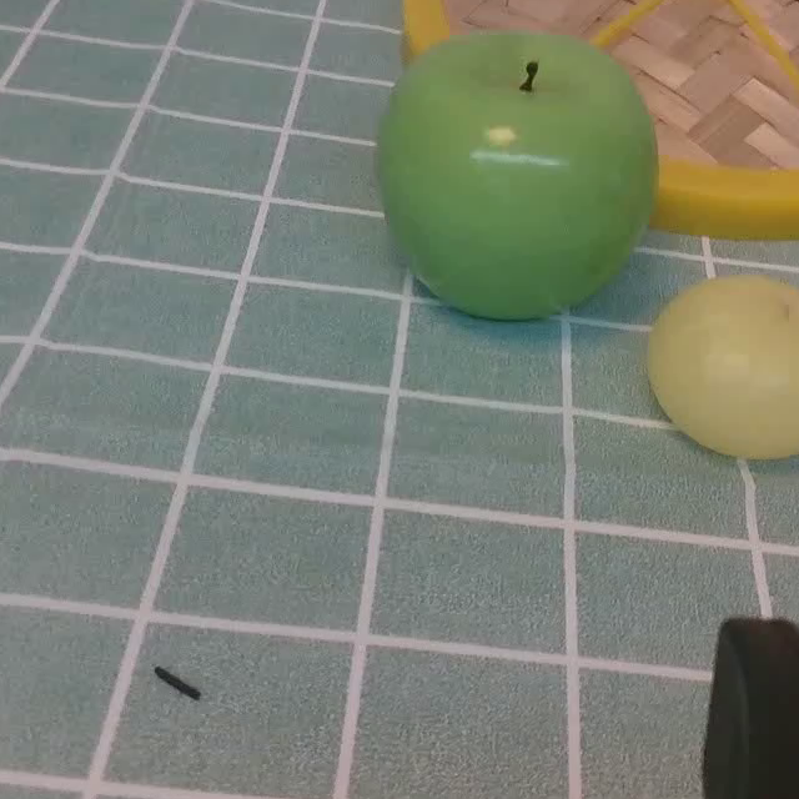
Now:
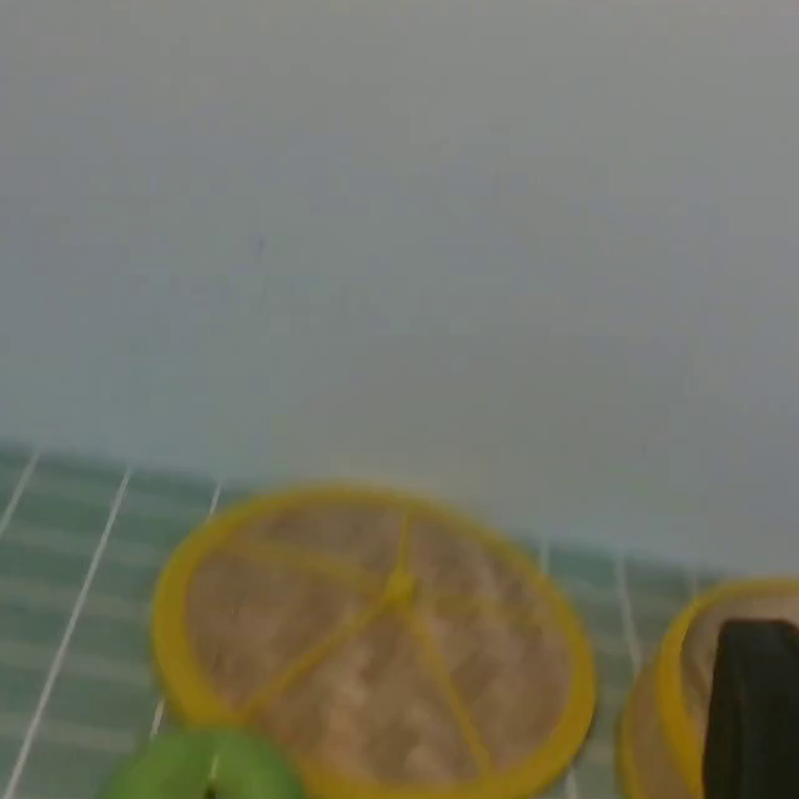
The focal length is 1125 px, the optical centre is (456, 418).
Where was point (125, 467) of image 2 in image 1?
out of view
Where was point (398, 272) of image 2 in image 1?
out of view
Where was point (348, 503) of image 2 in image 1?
out of view
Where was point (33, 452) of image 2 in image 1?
out of view
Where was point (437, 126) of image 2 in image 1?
out of view
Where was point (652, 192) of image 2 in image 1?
out of view
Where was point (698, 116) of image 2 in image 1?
out of view
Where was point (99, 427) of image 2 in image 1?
out of view
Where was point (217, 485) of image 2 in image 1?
out of view
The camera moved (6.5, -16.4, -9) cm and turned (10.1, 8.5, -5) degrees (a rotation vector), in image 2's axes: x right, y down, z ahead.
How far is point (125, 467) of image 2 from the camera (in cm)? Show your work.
Same point in image 1: out of view, so can't triangulate
Estimated depth ≈ 62.4 cm
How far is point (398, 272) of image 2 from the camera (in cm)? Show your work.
Same point in image 1: out of view, so can't triangulate
Estimated depth ≈ 56.8 cm
